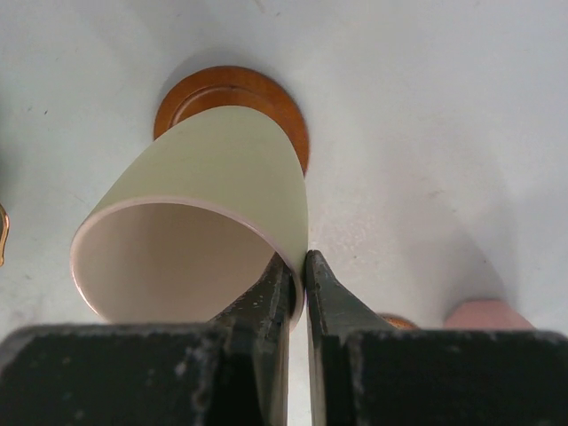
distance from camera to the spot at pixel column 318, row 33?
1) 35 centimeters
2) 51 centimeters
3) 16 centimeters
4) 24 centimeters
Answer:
4
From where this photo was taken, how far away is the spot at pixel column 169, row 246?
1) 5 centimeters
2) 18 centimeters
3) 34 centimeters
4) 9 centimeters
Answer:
2
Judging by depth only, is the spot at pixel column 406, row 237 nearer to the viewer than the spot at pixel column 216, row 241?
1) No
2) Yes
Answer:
1
